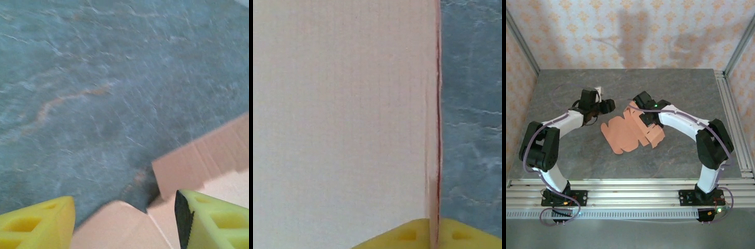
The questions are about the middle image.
In camera coordinates, point (386, 116) has a depth of 162 millimeters.
Between point (341, 165) and point (489, 121), the one more in the foreground is point (341, 165).
Measured from the camera, the paper box at (332, 107) is 168 millimeters away.
Of point (484, 115) and point (378, 13), the one in front from the camera's view is point (378, 13).
From the viewpoint of this photo, point (481, 22) is 192 millimeters away.
In camera coordinates, point (376, 41) has a depth of 162 millimeters.
Straight-line distance, point (489, 121) to the paper box at (332, 107): 96 millimeters.
In the real scene, point (341, 165) and point (481, 22) are separated by 118 millimeters, point to point.
